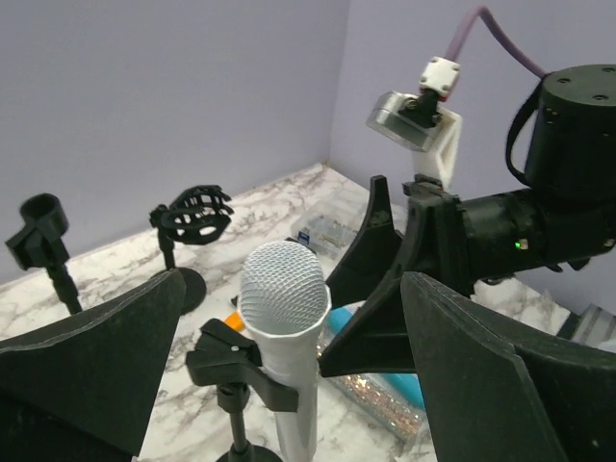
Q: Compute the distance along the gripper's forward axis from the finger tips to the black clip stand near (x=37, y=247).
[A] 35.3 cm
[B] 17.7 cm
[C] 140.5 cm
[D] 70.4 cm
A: B
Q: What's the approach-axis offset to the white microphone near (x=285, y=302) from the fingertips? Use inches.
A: 0.8 in
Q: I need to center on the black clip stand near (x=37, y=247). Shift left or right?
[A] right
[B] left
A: B
